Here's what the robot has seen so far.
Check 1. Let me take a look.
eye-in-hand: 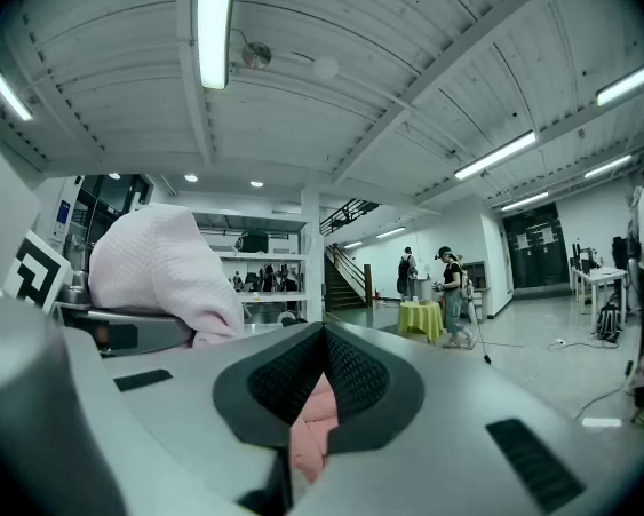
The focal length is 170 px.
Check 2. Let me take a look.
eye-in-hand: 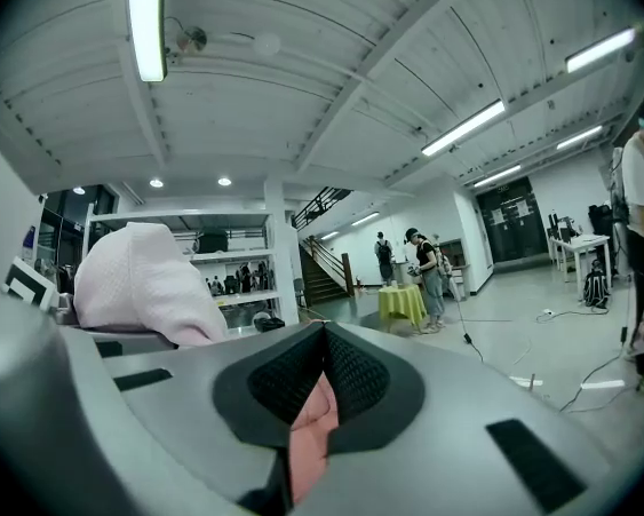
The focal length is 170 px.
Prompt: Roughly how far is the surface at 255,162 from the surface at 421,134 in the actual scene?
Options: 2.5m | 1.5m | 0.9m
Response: 2.5m

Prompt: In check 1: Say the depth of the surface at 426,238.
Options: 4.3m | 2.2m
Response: 4.3m

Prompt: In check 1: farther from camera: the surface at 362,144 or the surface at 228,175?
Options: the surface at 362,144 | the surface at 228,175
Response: the surface at 228,175

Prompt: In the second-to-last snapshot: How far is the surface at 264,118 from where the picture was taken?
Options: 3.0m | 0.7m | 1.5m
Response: 1.5m

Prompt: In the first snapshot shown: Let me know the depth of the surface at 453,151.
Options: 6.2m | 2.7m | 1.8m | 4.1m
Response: 1.8m

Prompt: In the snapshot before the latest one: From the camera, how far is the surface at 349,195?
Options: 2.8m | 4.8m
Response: 2.8m

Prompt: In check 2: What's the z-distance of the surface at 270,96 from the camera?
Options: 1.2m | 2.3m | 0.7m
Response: 1.2m

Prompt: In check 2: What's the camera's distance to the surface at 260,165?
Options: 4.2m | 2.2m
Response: 2.2m

